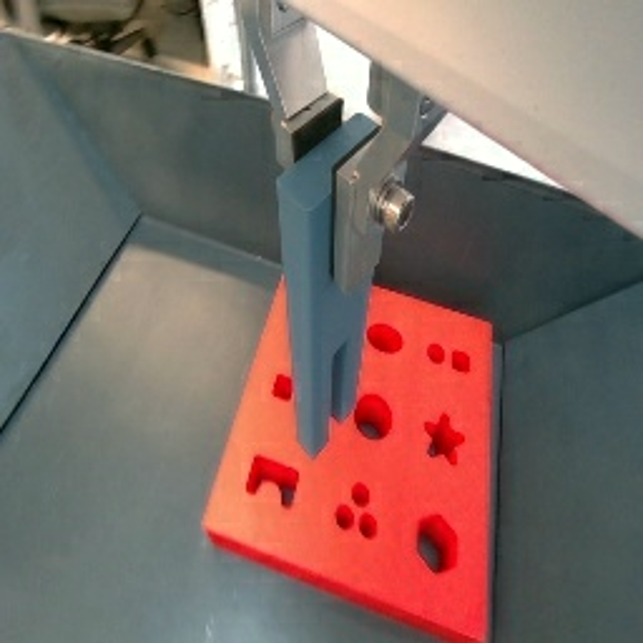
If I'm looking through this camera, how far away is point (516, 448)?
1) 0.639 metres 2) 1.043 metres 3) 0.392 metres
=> 3) 0.392 metres
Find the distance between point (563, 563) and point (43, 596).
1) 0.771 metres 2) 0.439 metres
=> 2) 0.439 metres
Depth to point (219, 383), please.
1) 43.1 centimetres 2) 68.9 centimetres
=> 1) 43.1 centimetres
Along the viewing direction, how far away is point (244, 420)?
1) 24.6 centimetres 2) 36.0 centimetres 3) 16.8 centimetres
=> 2) 36.0 centimetres
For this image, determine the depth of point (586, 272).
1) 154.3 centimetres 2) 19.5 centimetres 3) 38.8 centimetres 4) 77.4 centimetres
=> 3) 38.8 centimetres
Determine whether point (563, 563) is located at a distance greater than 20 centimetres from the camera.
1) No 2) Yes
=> 2) Yes
